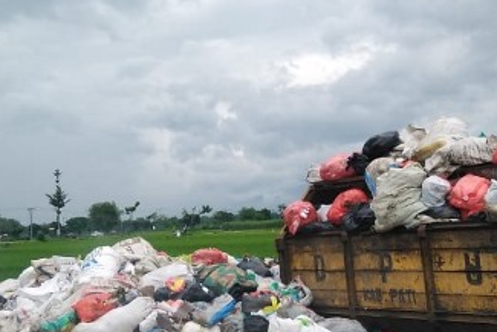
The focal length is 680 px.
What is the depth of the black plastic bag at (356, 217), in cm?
645.7
